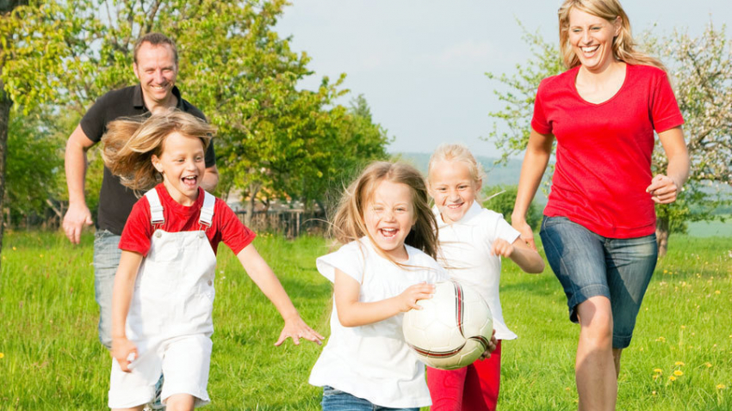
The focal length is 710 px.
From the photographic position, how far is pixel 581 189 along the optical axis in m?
4.03

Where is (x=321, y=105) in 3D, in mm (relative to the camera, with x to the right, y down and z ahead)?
(-2058, -4655, 32906)

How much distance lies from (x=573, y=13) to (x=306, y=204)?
4421 cm

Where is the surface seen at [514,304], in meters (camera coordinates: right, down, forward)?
(2.12, 1.42, 10.11)

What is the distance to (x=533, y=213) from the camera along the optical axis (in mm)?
58000

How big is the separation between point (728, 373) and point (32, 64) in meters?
9.29

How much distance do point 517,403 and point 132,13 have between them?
19127 mm

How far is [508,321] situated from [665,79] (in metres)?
5.31

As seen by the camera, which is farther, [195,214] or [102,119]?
[102,119]

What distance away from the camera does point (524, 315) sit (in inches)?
361

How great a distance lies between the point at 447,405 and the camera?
3.79 m

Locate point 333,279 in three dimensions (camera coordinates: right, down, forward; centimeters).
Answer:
(-15, 33, 321)

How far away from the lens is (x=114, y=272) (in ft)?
13.9

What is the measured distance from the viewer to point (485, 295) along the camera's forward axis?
4.08m

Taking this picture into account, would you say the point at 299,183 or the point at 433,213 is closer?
the point at 433,213

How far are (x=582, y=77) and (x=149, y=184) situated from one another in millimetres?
2544

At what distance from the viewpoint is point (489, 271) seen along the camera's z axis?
4082mm

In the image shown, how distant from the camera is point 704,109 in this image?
1728 centimetres

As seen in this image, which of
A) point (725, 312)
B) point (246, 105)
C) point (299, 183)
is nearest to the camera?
point (725, 312)

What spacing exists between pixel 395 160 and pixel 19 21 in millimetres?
8470

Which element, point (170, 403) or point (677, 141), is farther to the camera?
point (677, 141)

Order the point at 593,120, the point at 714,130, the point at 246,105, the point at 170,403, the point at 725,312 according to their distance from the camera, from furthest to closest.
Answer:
the point at 246,105
the point at 714,130
the point at 725,312
the point at 593,120
the point at 170,403

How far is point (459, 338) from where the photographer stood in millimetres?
2973
